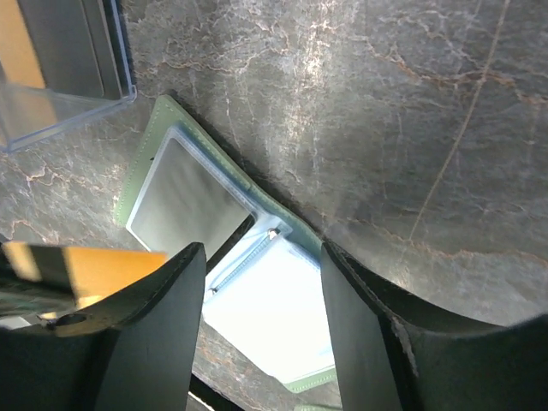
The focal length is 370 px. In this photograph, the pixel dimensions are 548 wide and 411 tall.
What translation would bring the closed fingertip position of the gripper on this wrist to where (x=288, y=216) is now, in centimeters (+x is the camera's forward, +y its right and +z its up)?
(1.3, 1.0, 1.3)

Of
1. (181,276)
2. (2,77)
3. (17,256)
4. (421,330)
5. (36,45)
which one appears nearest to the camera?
(421,330)

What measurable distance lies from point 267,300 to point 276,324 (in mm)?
19

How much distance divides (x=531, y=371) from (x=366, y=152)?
0.10 metres

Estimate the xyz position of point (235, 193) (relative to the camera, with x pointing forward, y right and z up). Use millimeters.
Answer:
(162, -17, 5)

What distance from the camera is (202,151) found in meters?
0.16

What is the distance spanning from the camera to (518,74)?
0.10 meters

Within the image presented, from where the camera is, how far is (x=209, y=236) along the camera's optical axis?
187 millimetres

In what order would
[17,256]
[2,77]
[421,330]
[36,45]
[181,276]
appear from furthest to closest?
[2,77], [36,45], [17,256], [181,276], [421,330]

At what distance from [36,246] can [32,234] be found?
0.767 ft

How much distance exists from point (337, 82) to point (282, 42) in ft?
0.08

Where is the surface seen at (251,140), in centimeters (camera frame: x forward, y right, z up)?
(15.6, -1.0, 2.7)

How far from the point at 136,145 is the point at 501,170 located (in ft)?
0.54

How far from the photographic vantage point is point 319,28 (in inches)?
4.77

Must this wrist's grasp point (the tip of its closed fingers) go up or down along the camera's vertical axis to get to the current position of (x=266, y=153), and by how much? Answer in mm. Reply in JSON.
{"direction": "up", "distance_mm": 39}

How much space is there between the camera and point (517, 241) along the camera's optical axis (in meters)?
0.12

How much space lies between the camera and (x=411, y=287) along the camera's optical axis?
0.15 m

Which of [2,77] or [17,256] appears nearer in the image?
[17,256]

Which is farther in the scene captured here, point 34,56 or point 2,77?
point 2,77

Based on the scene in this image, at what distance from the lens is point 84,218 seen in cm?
26.1

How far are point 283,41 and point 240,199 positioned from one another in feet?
0.22

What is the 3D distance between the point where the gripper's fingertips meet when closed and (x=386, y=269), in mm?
52

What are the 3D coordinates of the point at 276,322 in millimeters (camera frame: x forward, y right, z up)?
(201, 1, -64)

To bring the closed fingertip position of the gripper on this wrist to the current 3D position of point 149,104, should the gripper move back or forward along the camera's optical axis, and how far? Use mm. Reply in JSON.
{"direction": "forward", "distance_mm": 26}

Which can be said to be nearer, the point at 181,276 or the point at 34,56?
the point at 181,276

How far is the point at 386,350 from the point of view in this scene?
0.230ft

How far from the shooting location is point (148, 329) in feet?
0.25
